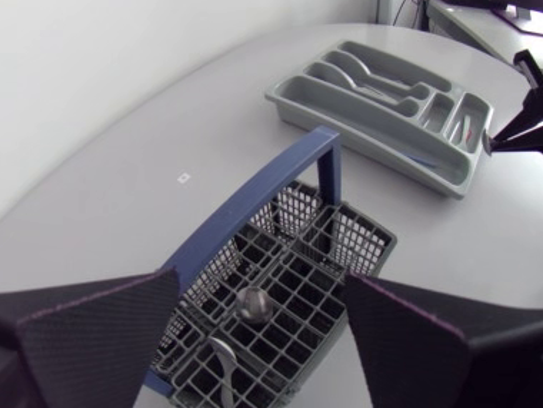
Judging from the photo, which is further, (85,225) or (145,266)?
(85,225)

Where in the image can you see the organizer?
(306, 102)

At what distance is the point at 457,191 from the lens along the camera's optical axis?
39.5 centimetres

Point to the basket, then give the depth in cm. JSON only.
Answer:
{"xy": [327, 248], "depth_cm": 28.5}

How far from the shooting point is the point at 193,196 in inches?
18.78

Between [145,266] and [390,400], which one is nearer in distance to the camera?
[390,400]

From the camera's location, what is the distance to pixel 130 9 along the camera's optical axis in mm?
522

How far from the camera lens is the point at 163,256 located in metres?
0.42

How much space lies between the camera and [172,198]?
1.574 ft

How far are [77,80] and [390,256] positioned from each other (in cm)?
62.7

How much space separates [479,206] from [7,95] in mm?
809

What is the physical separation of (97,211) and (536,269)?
0.68m

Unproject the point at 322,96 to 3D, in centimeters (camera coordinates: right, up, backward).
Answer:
(9.0, 19.1, -55.1)

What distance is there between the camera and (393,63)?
602mm

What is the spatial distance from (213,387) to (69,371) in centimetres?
18.9

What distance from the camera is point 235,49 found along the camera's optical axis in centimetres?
77.1

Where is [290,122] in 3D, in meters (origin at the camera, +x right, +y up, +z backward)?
(0.033, 0.141, -0.550)

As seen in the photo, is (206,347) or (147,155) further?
(147,155)

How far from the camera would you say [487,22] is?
2.929ft
